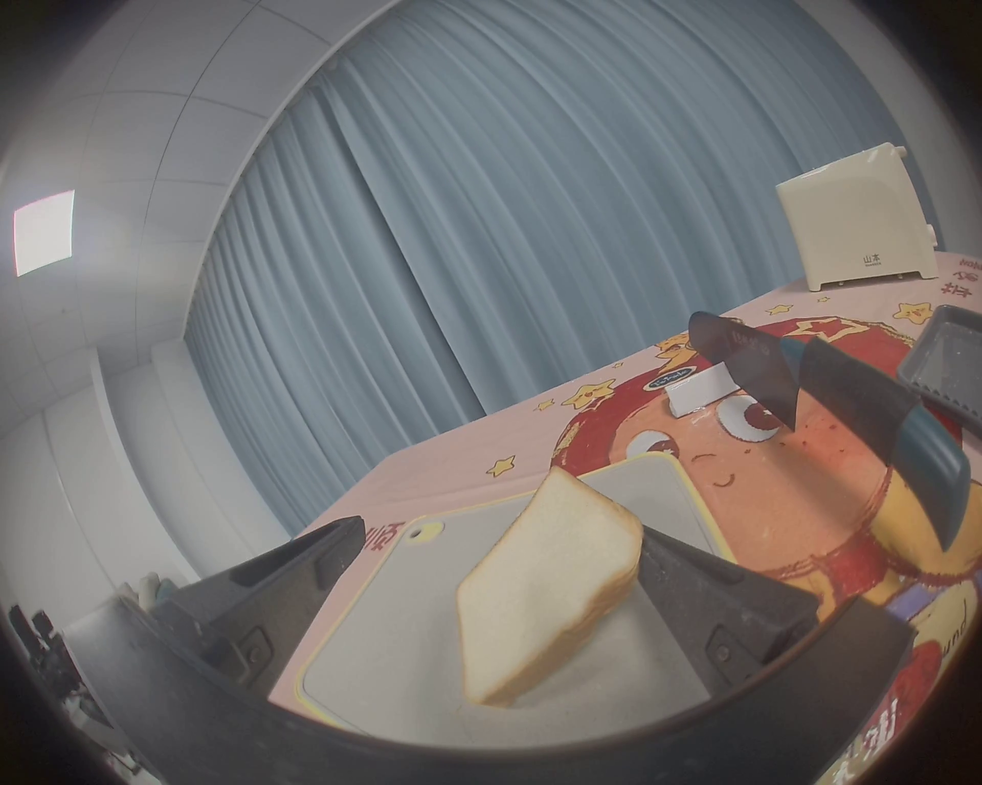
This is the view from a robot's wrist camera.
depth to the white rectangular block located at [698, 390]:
19 cm
